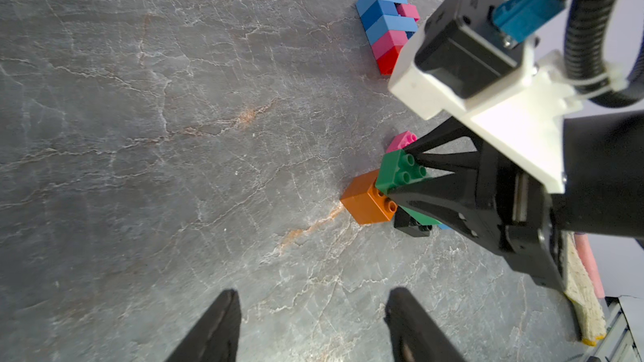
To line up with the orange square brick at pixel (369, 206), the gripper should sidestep right.
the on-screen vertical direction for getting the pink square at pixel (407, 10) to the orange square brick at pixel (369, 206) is down
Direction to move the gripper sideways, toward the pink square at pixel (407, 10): right.
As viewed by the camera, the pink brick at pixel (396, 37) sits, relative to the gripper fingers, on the right.
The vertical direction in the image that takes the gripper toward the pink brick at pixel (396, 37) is up.
